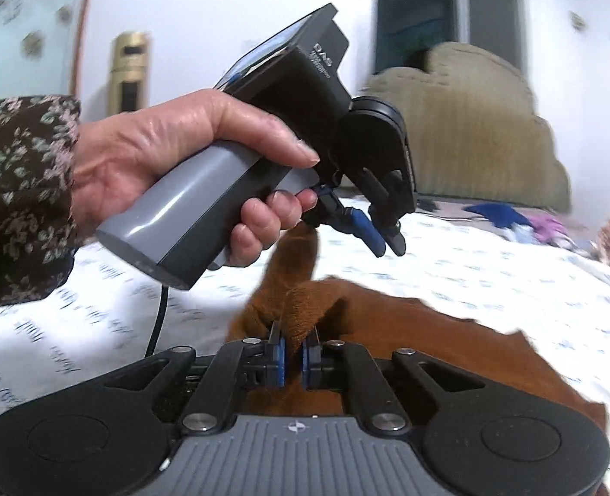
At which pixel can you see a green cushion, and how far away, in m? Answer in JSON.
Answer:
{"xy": [472, 127], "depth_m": 1.331}

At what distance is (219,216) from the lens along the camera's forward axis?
15.3cm

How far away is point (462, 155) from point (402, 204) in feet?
4.586

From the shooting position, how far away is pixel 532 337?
1.085ft

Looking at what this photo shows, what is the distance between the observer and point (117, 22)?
86.5cm

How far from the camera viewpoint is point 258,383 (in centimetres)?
9.3

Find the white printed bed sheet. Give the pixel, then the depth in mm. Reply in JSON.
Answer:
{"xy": [472, 256], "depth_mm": 563}

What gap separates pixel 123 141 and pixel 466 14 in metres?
1.831

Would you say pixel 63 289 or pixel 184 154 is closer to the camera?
pixel 184 154

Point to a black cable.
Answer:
[161, 312]

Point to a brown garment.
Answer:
[428,352]

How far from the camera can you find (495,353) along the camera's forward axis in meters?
0.290

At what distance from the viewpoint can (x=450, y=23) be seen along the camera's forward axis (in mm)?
1226

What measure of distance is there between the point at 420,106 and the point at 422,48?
0.364 meters

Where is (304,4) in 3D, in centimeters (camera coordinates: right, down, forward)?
(0.6, -98.8, 103.3)

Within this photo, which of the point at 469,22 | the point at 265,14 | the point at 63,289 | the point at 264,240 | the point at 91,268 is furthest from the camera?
the point at 469,22

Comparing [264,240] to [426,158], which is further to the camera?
[426,158]

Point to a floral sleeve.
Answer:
(6, 179)

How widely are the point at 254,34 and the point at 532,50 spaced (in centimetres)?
163.0

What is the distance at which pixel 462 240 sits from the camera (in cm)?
61.6

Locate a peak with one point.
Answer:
(304, 244)

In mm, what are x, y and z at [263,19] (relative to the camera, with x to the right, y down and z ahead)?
(-155, -895, 1021)

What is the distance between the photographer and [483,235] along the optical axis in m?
0.631
